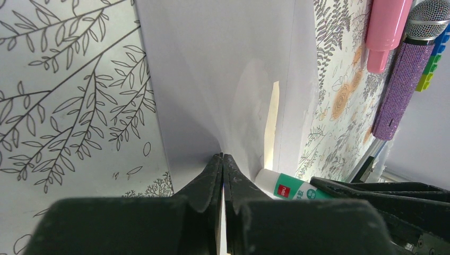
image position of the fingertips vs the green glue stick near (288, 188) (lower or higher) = higher
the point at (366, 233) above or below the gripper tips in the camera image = below
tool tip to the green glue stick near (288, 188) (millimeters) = 62
